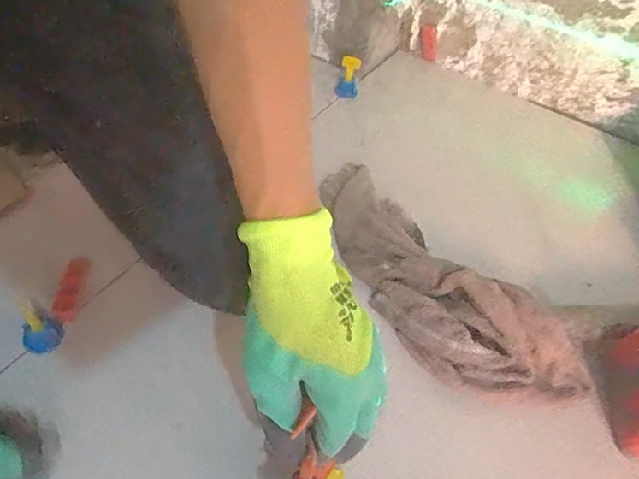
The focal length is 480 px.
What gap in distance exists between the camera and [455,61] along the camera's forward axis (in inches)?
30.95

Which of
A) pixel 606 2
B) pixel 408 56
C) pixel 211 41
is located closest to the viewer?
pixel 211 41

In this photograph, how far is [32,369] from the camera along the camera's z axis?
0.39 metres

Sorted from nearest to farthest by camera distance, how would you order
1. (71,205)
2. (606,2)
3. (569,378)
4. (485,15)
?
(569,378) → (71,205) → (606,2) → (485,15)

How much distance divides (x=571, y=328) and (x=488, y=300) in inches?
3.49

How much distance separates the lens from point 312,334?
27.6 centimetres

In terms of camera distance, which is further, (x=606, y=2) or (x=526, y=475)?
(x=606, y=2)

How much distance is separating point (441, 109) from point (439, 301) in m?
0.44

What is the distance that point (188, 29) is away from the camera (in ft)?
0.92

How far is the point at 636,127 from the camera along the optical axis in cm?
69.8

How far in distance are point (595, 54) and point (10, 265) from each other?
0.77 metres

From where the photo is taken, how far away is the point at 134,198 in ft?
1.45

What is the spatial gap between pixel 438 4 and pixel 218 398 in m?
0.65

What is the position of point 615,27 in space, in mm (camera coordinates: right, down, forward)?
(379, -273, 654)

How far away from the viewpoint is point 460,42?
766mm

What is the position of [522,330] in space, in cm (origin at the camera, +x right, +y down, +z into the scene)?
(17.5, 7.9, 43.3)

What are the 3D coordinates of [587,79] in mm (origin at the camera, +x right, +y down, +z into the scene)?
(373, -224, 709)

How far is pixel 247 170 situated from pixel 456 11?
59.8 centimetres

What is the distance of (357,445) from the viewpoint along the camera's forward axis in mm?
328

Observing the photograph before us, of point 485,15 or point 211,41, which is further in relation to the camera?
point 485,15

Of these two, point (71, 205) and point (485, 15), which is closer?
point (71, 205)

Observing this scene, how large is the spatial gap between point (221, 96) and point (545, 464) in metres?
0.38

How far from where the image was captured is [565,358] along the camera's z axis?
445 mm
